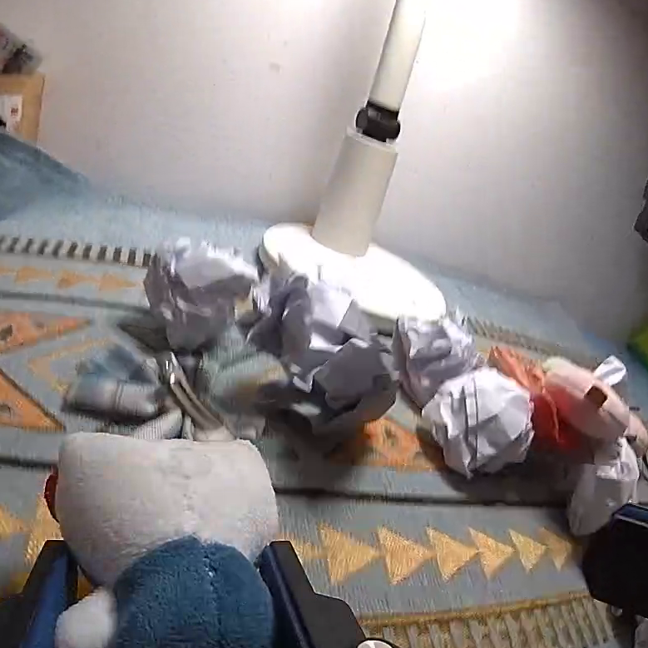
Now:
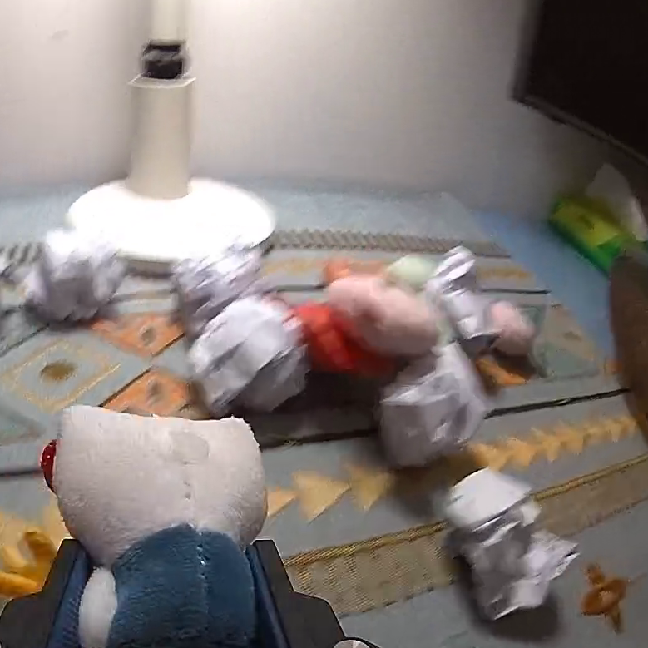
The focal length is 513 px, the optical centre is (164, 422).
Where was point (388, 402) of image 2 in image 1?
[595, 476]
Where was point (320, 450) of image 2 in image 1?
[521, 514]
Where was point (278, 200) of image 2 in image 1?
[435, 280]
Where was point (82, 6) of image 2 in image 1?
[302, 45]
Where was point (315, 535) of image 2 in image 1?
[529, 586]
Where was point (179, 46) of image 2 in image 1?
[395, 114]
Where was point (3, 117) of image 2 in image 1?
[199, 128]
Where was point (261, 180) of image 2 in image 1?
[415, 258]
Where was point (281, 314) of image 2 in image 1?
[517, 387]
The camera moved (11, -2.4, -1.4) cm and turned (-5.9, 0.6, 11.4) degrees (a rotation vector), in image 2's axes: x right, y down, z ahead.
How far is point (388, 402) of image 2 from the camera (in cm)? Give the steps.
Match in image 1: (595, 476)
Lens distortion: too large to triangulate
Depth by eye ≈ 19.3 cm
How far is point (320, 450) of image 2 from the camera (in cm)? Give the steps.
Match in image 1: (521, 514)
Lens distortion: too large to triangulate
Depth by eye ≈ 22.6 cm
